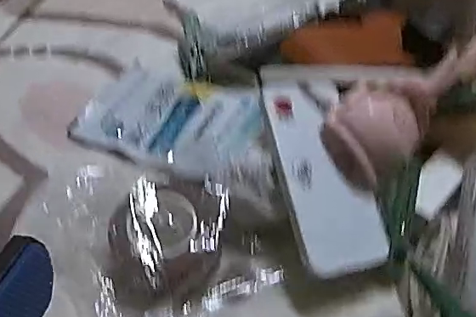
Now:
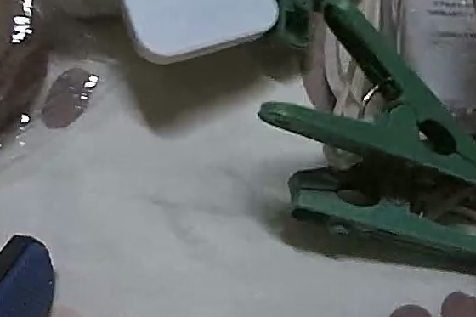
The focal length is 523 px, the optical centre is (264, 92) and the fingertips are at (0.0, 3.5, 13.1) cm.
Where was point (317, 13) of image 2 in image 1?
[409, 256]
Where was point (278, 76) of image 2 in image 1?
[381, 288]
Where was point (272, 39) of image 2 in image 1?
[384, 269]
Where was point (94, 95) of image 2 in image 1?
[257, 284]
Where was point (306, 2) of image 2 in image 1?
[405, 245]
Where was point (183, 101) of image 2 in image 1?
[320, 296]
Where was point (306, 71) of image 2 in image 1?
[399, 287]
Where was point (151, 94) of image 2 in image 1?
[297, 288]
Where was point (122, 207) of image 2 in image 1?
out of view
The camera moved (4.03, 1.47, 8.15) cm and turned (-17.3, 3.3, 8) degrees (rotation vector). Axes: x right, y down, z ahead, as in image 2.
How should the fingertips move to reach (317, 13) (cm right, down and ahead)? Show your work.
Match in image 1: (409, 256)
Lens distortion: too large to triangulate
Depth ≈ 14.7 cm
Right of the camera = (x − centre x) × depth ÷ focal length = (317 − 264) × 14.7 ÷ 523 = 1.5 cm
Down from the camera = (y − centre y) × depth ÷ focal length = (13 − 92) × 14.7 ÷ 523 = -2.2 cm
From the fingertips = (right, down, depth) − fingertips = (1.5, -2.2, 14.7) − (0.0, 3.5, 13.1) = (1.5, -5.7, 1.6) cm
Between the fingers? no
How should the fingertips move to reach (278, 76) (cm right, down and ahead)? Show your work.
Match in image 1: (381, 288)
Lens distortion: too large to triangulate
Depth ≈ 14.2 cm
Right of the camera = (x − centre x) × depth ÷ focal length = (278 − 264) × 14.2 ÷ 523 = 0.4 cm
Down from the camera = (y − centre y) × depth ÷ focal length = (76 − 92) × 14.2 ÷ 523 = -0.4 cm
From the fingertips = (right, down, depth) − fingertips = (0.4, -0.4, 14.2) − (0.0, 3.5, 13.1) = (0.4, -3.9, 1.1) cm
Between the fingers? no
